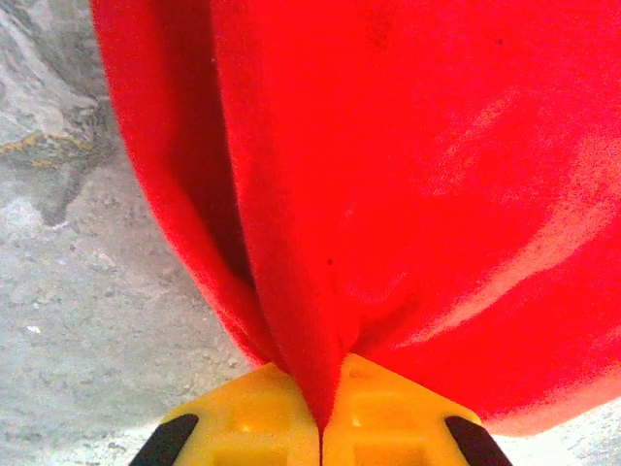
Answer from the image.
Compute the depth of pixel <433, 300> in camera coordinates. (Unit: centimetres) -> It's 9.3 centimetres away.
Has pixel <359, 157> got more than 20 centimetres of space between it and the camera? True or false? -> False
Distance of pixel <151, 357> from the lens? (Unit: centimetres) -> Maybe 8.3 centimetres.
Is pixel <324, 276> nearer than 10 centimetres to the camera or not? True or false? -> True
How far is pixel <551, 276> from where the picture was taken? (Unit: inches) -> I'd say 4.4 inches.
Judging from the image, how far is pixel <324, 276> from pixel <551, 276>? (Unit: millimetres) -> Around 73 millimetres, point to point.
